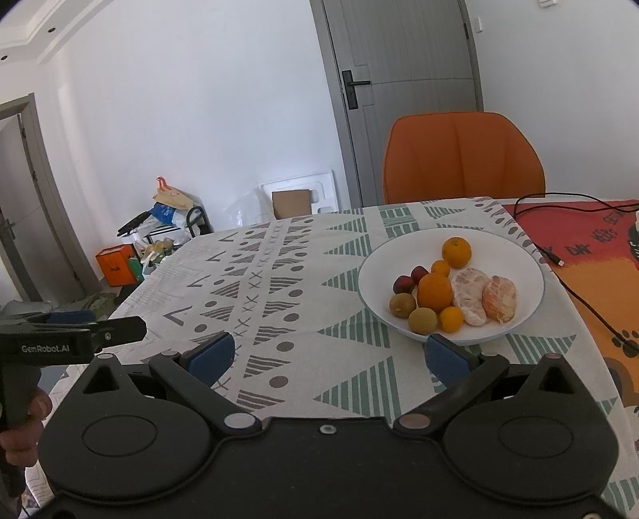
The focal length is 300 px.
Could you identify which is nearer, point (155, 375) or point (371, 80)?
point (155, 375)

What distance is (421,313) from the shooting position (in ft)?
0.87

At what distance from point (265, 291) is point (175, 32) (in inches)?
78.09

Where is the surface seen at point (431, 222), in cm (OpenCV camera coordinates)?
(17.0, -6.9, 47.1)

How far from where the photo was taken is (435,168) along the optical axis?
2.425 feet

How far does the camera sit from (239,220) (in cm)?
170.2

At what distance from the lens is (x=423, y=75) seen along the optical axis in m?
1.36

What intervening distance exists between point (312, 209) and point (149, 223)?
115.5 centimetres

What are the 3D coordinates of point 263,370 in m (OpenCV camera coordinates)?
(-0.065, 0.106, 0.280)

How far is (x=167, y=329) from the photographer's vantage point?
1.188 feet

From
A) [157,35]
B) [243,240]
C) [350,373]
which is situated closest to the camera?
[350,373]

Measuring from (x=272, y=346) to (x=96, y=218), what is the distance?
105.63 inches

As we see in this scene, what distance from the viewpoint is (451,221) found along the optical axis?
0.46 metres

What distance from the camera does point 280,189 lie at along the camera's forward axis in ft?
5.85

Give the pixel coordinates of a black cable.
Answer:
(584, 303)

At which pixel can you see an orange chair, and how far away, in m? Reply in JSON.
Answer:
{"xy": [463, 155], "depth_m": 0.740}

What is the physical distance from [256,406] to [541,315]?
0.30 m

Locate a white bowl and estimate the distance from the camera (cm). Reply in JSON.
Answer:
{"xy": [371, 280], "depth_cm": 32.5}

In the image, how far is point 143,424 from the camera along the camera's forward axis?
0.157 ft

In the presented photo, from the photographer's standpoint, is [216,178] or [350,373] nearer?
[350,373]
